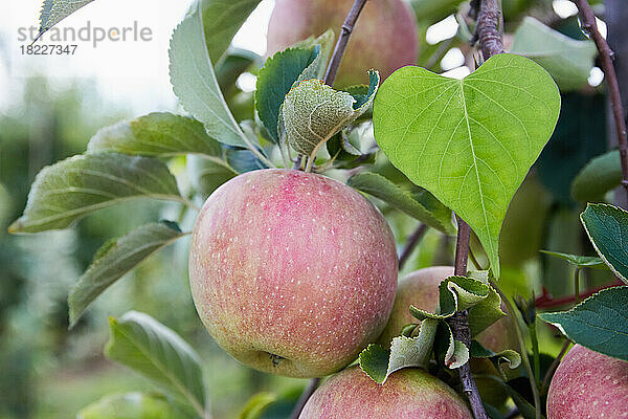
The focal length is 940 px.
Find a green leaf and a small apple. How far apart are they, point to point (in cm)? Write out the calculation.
Green leaf: pixel (468, 135), depth ≈ 32.9 cm
Small apple: pixel (292, 270), depth ≈ 35.2 cm
Difference in the image plane ≈ 7.9 cm
Depth difference = 35.2 - 32.9 = 2.3 cm
Total distance = sqrt(difference in the image plane^2 + depth difference^2) = sqrt(7.9^2 + 2.3^2) = 8.2 cm
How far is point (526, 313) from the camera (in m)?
0.408
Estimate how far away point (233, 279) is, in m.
0.355
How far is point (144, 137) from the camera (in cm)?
42.4
